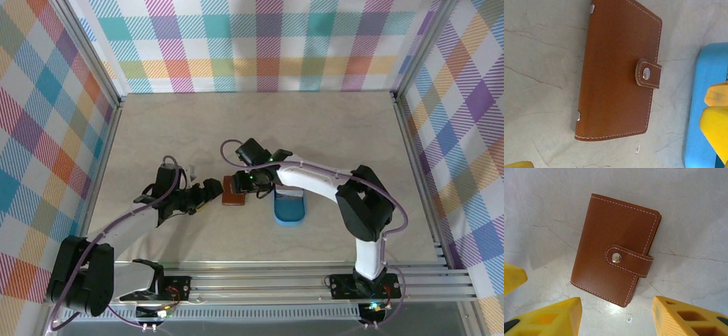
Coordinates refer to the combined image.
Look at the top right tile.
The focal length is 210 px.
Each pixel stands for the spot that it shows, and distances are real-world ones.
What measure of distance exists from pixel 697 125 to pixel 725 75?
68mm

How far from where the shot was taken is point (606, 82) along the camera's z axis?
0.149m

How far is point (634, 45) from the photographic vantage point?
0.542ft

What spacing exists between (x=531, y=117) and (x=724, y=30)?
326 mm

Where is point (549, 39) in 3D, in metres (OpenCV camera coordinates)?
(-0.042, -0.028, 0.137)

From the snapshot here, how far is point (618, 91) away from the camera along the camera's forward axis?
0.157 meters

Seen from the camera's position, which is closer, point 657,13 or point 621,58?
point 621,58

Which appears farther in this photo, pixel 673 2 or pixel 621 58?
pixel 673 2

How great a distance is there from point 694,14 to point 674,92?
0.343 feet

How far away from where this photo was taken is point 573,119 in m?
0.154

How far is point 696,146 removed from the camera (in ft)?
0.836

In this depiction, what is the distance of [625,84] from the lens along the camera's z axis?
0.531 ft

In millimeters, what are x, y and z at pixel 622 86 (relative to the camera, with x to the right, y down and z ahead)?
(5, 2, 160)

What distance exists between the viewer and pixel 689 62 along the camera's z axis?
0.266m

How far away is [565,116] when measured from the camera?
0.490 feet

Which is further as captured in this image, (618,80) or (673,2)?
(673,2)

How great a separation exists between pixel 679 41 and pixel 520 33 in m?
0.177

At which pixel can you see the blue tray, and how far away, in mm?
(693, 137), 259 mm
